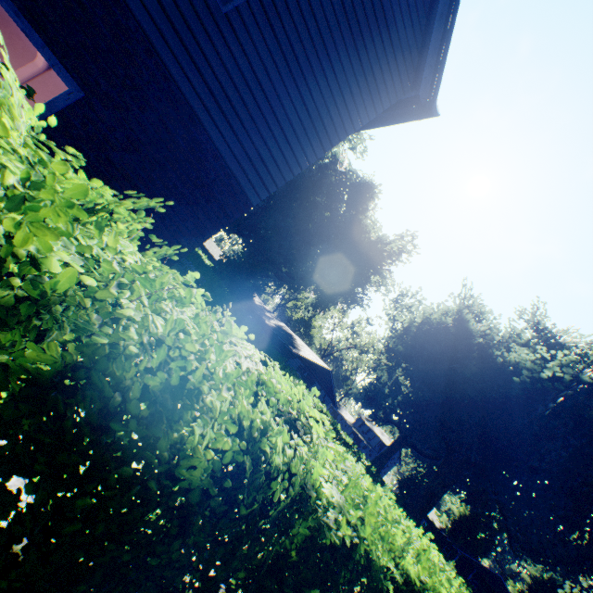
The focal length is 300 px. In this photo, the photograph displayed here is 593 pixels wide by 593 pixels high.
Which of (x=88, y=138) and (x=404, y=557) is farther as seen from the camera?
(x=88, y=138)

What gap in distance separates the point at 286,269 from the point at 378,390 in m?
38.8

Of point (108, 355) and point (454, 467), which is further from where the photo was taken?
point (454, 467)

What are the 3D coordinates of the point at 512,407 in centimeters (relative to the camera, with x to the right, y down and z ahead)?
(1676, 858, 2297)

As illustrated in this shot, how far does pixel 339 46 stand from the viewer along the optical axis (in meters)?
4.38

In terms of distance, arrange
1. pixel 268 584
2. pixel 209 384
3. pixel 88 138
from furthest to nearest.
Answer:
pixel 88 138 > pixel 268 584 > pixel 209 384

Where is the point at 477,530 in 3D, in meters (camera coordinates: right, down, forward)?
(32.02, 41.35, 52.41)

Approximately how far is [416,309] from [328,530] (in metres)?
29.3

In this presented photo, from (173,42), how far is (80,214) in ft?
12.6

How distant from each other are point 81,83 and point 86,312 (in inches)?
144

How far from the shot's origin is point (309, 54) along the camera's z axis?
4.22 meters

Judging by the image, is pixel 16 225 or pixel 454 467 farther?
pixel 454 467

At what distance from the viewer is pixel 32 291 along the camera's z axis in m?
0.86

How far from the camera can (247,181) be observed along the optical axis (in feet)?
14.5

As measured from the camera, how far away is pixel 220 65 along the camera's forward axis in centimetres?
379

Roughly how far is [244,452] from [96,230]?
4.59 feet

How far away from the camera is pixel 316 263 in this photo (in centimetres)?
4253

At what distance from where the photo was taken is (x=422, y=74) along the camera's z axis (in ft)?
15.5

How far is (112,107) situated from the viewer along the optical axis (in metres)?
3.46

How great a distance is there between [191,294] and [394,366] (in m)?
34.3

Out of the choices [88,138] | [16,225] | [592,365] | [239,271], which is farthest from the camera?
[239,271]

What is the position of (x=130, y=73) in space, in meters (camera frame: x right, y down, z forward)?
(-1.92, -2.58, 3.43)

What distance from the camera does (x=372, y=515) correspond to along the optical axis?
2.68 metres
